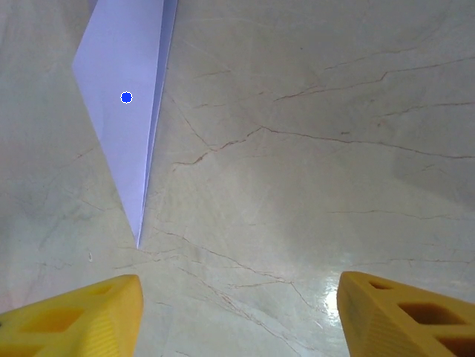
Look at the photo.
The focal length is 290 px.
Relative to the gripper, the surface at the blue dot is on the left.
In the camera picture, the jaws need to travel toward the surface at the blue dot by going up.
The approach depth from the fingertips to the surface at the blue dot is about 14.1 centimeters.
